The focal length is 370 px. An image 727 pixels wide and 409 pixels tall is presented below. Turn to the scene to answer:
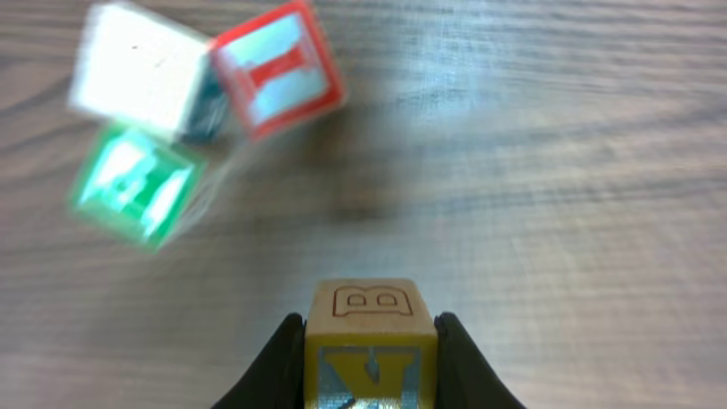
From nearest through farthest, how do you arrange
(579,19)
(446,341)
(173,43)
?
(446,341)
(173,43)
(579,19)

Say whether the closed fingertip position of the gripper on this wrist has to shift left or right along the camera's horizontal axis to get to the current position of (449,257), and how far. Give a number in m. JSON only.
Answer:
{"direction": "right", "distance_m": 0.035}

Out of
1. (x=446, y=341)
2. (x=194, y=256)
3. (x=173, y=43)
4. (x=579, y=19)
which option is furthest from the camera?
(x=194, y=256)

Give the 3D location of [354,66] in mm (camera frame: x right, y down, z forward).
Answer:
(-3, -49, 129)

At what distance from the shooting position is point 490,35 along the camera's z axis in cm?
12.7

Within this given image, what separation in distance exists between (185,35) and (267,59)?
0.076ft

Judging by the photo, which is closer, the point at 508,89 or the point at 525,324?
the point at 508,89

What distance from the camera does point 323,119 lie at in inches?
5.26

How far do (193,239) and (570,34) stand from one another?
6.20 inches

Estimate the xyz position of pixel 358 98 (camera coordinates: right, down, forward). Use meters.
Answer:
(-0.002, -0.038, 0.132)

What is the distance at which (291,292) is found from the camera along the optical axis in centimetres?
15.1

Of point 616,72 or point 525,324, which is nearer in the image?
point 616,72

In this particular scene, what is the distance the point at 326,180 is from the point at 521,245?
0.265 ft

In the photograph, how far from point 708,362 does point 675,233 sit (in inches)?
2.54

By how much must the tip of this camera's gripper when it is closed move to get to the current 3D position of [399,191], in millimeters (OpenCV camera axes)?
(14, -39, 45)

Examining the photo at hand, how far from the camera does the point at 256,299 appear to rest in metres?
0.151

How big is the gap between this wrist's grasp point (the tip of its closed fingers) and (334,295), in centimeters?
1.2

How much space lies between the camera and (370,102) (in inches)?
5.20

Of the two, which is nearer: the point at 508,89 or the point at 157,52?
the point at 157,52

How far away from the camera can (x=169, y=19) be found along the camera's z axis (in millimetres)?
126

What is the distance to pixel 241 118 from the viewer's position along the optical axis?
0.438 feet

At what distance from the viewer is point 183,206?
4.40 inches

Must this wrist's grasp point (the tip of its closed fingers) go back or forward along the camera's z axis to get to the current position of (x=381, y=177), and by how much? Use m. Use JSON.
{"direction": "forward", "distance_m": 0.044}

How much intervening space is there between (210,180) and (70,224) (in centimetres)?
6.0

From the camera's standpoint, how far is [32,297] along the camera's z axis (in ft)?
0.496

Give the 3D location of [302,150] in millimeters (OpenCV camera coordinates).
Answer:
(-23, -20, 136)

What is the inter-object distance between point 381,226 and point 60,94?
126mm
